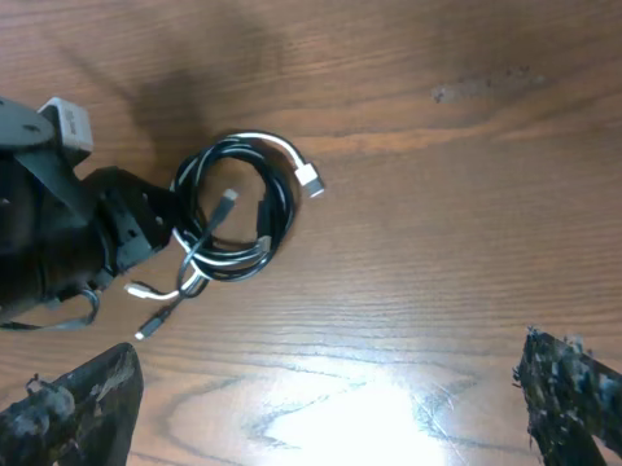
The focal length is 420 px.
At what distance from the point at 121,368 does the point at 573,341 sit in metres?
0.31

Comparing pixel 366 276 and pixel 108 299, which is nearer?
pixel 366 276

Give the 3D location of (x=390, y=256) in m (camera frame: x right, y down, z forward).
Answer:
(0.064, 0.019, 0.337)

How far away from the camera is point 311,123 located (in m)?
0.36

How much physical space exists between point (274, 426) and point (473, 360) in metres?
0.17

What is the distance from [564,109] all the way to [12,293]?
37.4cm

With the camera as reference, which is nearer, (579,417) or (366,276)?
(579,417)

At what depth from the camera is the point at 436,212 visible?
0.33 metres

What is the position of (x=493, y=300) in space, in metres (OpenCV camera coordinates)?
(0.138, 0.051, 0.314)

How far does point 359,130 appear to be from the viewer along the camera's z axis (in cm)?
34.9

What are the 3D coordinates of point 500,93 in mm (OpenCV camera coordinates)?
(146, -107, 319)

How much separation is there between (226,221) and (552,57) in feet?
0.96

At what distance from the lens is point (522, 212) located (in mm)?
311

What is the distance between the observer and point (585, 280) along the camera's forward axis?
0.974 feet

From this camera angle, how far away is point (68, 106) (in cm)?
30.5

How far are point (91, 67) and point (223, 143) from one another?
18.3 centimetres

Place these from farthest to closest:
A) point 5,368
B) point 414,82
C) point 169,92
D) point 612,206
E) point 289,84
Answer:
point 5,368 → point 169,92 → point 289,84 → point 414,82 → point 612,206

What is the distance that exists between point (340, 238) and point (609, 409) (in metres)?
0.28

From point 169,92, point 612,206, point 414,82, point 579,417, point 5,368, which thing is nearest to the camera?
point 579,417

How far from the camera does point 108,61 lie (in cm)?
42.5

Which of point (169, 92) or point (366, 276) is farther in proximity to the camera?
point (169, 92)

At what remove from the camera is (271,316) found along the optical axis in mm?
363

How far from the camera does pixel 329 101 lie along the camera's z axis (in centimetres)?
35.7
